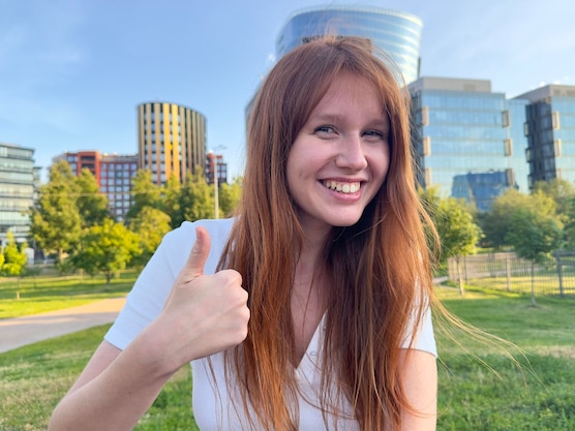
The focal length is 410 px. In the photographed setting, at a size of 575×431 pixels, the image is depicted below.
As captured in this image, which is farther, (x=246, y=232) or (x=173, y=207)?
(x=173, y=207)

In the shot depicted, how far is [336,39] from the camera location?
1150 millimetres

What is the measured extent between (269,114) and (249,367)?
0.65 m

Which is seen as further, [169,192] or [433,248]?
[169,192]

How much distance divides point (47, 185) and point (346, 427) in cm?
2804

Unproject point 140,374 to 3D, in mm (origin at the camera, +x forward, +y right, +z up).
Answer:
(743, -267, -288)

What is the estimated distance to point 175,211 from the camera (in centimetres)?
3078

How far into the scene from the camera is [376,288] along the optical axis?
1.21 meters

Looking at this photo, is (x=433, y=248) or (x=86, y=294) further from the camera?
(x=86, y=294)

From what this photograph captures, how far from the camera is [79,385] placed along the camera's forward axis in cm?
91

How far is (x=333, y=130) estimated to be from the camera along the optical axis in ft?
3.40

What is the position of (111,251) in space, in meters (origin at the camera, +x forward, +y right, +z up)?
(17.98, -7.72, -1.58)

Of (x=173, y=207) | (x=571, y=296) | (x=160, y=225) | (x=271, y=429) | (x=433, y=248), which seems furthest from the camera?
(x=173, y=207)

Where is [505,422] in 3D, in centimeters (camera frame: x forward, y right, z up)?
(278, 148, -141)

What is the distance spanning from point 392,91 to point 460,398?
10.1 feet

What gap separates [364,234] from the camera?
126cm

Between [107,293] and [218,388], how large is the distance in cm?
1825

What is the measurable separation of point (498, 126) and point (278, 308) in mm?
55376

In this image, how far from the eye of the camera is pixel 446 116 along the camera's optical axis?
48.5 m

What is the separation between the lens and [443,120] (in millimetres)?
48327

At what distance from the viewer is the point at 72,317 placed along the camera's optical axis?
10.4m

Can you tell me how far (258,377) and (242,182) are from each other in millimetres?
522

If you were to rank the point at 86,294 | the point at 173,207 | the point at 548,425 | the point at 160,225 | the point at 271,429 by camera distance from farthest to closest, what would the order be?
1. the point at 173,207
2. the point at 160,225
3. the point at 86,294
4. the point at 548,425
5. the point at 271,429
